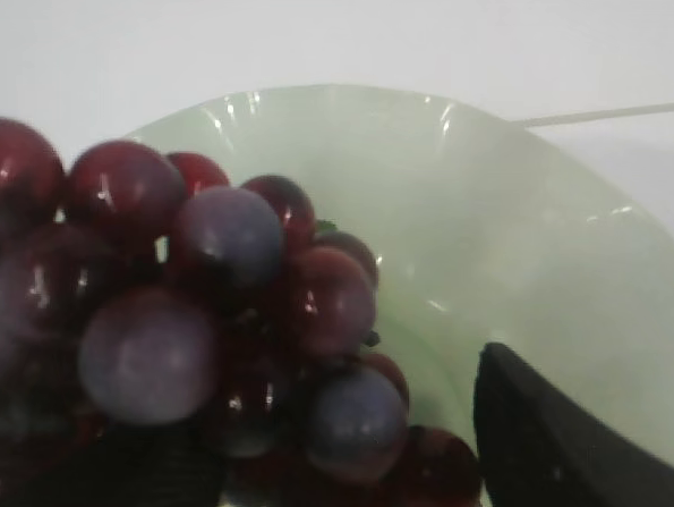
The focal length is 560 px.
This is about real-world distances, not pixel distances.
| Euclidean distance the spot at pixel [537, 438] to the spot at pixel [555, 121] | 19.8 cm |
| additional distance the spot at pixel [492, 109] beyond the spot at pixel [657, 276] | 9.1 cm |
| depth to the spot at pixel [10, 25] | 28.6 cm |
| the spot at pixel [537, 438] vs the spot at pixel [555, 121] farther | The spot at pixel [555, 121] |
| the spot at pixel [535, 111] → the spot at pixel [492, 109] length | 2.0 cm |
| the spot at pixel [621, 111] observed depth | 25.4 cm |
